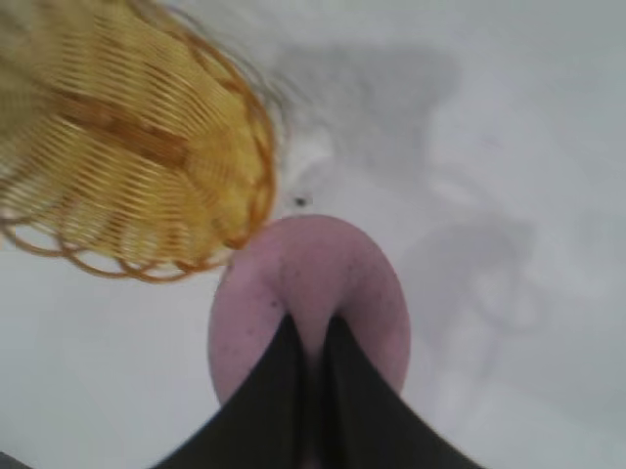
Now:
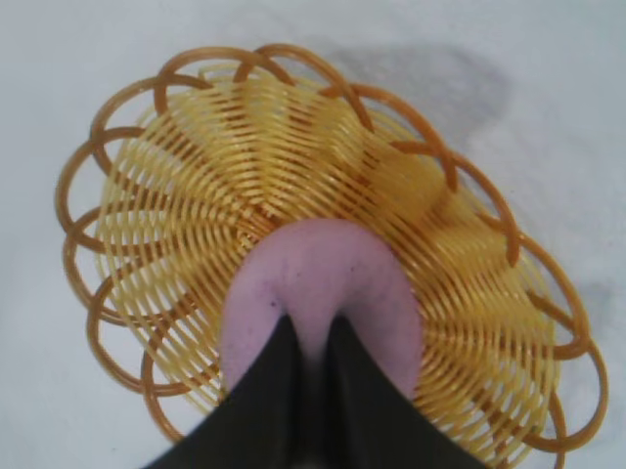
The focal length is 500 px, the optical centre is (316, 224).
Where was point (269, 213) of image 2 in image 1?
[70, 93]
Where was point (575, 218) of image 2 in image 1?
[280, 44]
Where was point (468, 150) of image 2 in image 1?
[197, 15]
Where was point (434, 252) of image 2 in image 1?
[179, 85]
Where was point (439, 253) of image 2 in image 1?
[181, 85]
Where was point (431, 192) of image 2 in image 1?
[147, 35]
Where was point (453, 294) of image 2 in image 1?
[201, 112]
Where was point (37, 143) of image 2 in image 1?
out of view
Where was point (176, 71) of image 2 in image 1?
out of view
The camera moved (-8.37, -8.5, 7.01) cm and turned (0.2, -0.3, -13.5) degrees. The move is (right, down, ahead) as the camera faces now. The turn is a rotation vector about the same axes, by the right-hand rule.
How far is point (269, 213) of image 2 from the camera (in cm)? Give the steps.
Match in image 1: (70, 93)
Lens distortion: small
With the camera's turn undone = (70, 93) rotated by (-0.2, 0.3, 13.5) degrees = (110, 42)
Shift in y = 42 - 213 = -171 px
Pixels from centre = 42 - 224 = -182 px
Depth = (focal length * move down - pixels from centre * move ahead) / shift = (500 * (-8.5) - (-182) * 7.01) / (-171) = (-4250 - (-1275.82)) / (-171) = -2974.18 / (-171) = 17.4 cm
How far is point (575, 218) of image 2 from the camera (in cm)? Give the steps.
Match in image 1: (280, 44)
Lens distortion: small
With the camera's turn undone = (280, 44) rotated by (-0.2, 0.3, 13.5) degrees = (325, 43)
Shift in x = 325 - 575 = -250 px
Pixels from centre = 325 - 316 = 9 px
Depth = (focal length * move right - pixels from centre * move ahead) / shift = (500 * (-8.37) - 9 * 7.01) / (-250) = (-4185 - 63.09) / (-250) = -4248.09 / (-250) = 17.0 cm
